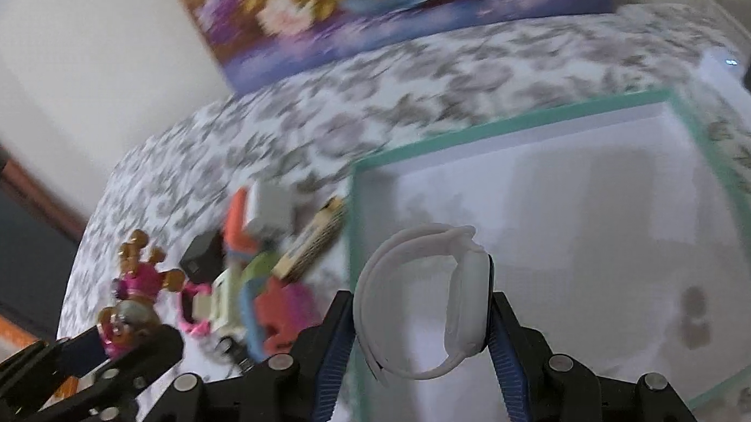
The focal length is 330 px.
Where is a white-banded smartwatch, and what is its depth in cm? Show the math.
Location: (472, 278)
Endpoints: (353, 302), (490, 301)
Apparent size = sqrt((490 - 353)^2 + (302 - 301)^2) = 137 px
Real size: about 4.5 cm
Distance = focal length * real size / apparent size = 330 * 4.5 / 137 = 10.8 cm
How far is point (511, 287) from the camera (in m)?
0.21
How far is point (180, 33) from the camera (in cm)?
40.7
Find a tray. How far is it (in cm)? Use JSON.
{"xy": [622, 236], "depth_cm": 20.4}
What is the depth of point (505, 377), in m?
0.08
